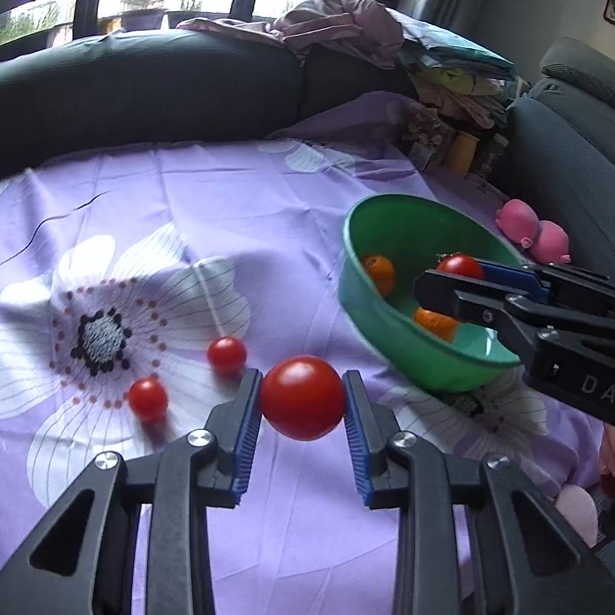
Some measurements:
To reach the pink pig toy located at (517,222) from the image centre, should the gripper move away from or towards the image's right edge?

towards

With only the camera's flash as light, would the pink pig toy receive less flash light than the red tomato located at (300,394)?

yes

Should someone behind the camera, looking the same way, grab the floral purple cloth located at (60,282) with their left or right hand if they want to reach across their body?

right

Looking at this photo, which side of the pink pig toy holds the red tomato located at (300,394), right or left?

left

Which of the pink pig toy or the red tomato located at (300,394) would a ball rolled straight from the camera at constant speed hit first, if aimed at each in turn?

the red tomato

